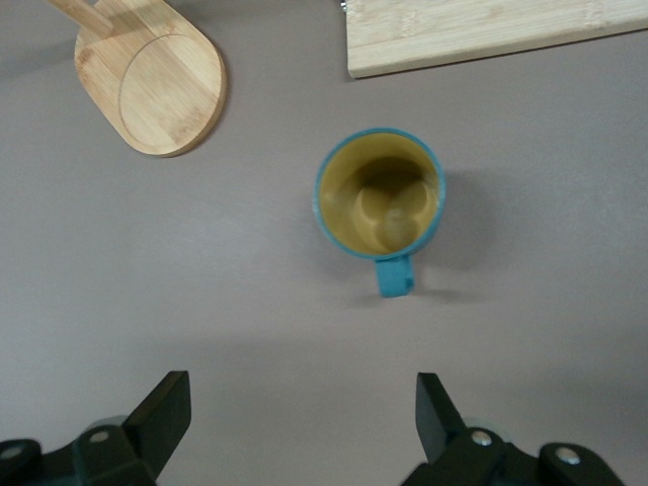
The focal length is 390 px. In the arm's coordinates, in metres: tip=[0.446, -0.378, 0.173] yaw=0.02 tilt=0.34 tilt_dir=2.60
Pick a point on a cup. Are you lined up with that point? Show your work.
Cup: pixel (379, 197)
Spot straight below the gripper: (376, 336)
Error right in the picture ≈ 0.007 m
Error up in the picture ≈ 0.119 m
Picture right, in the arm's axes = (cos(yaw), sin(yaw)) = (cos(0.02), sin(0.02)) = (1.000, 0.020)
Picture up, in the arm's axes = (-sin(yaw), cos(yaw)) = (-0.020, 1.000)
Move = error right × picture right + error up × picture up = 0.007 × (1.000, 0.020) + 0.119 × (-0.020, 1.000) = (0.005, 0.119) m
New position = tip + move = (0.446, -0.378) + (0.005, 0.119) = (0.451, -0.259) m
Length of the move = √(0.005² + 0.119²) = 0.119 m
Lined up (within 0.02 m)? 0.119 ≥ 0.02, so no
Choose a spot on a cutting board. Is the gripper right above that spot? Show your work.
Cutting board: pixel (406, 34)
Spot straight below the gripper: (376, 336)
Error right in the picture ≈ 0.038 m
Error up in the picture ≈ 0.254 m
Picture right, in the arm's axes = (cos(yaw), sin(yaw)) = (cos(0.02), sin(0.02)) = (1.000, 0.020)
Picture up, in the arm's axes = (-sin(yaw), cos(yaw)) = (-0.020, 1.000)
Move = error right × picture right + error up × picture up = 0.038 × (1.000, 0.020) + 0.254 × (-0.020, 1.000) = (0.033, 0.255) m
New position = tip + move = (0.446, -0.378) + (0.033, 0.255) = (0.479, -0.123) m
Length of the move = √(0.033² + 0.255²) = 0.257 m
Lined up (within 0.02 m)? 0.257 ≥ 0.02, so no
